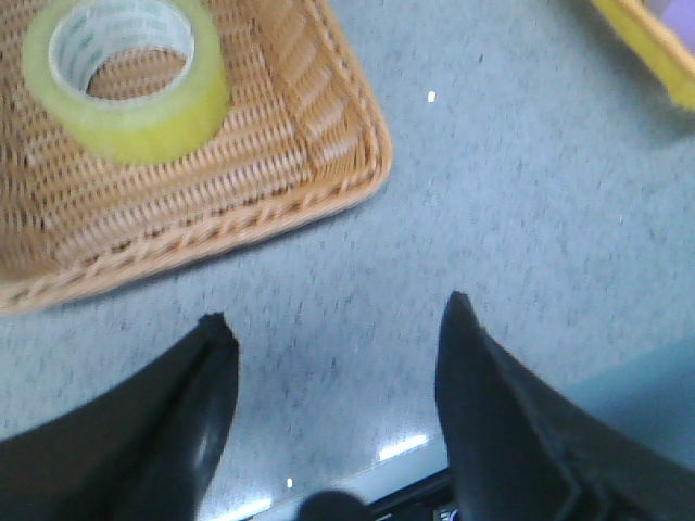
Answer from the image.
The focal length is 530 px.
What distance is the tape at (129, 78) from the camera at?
I'd estimate 37.0 centimetres.
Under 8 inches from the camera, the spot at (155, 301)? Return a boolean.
false
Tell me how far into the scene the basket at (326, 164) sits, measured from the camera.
It's 34.9 centimetres away.
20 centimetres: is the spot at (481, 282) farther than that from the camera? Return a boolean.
true
